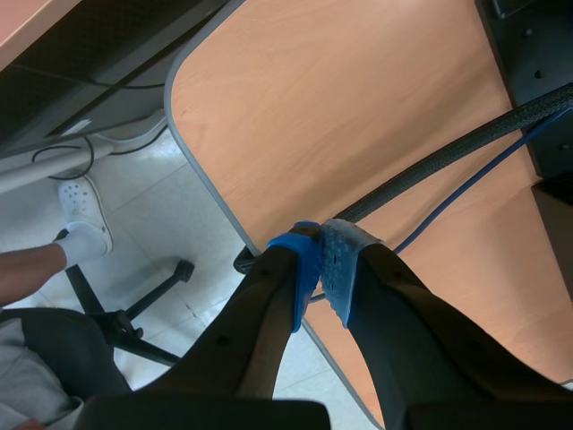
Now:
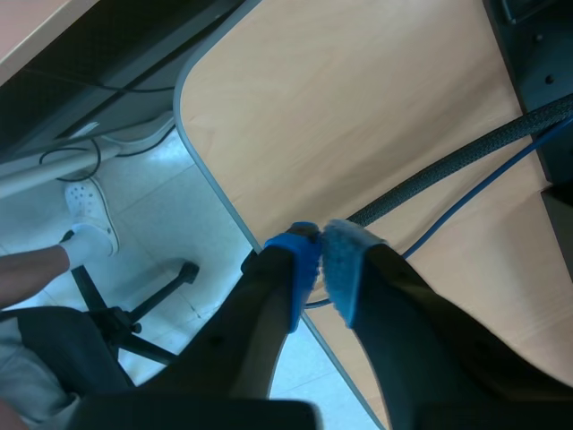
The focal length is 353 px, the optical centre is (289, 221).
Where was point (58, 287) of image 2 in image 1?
[53, 286]
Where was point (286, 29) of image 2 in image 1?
[277, 23]
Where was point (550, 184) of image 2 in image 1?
[540, 178]
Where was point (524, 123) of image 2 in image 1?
[513, 117]
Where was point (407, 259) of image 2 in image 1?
[399, 254]
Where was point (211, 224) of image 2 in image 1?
[206, 222]
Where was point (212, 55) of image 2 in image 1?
[202, 50]
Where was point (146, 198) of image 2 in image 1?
[140, 196]
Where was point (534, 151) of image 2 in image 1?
[524, 146]
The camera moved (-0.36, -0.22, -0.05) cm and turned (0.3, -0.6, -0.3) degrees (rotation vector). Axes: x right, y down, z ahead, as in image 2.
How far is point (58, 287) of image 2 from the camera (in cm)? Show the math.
Match in image 1: (53, 286)
Lens distortion: small
Corrected for the turn = (53, 286) rotated by (-0.3, 0.6, 0.3) degrees = (58, 286)
Shift in y = 286 - 287 = -1 px, too small to triangulate
Depth by eye: about 127.5 cm
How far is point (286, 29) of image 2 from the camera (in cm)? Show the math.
Match in image 1: (277, 23)
Lens distortion: small
Corrected for the turn = (277, 23) rotated by (-0.3, 0.6, 0.3) degrees = (282, 25)
Shift in x = 282 - 286 = -4 px, too small to triangulate
Depth by eye: about 26.3 cm
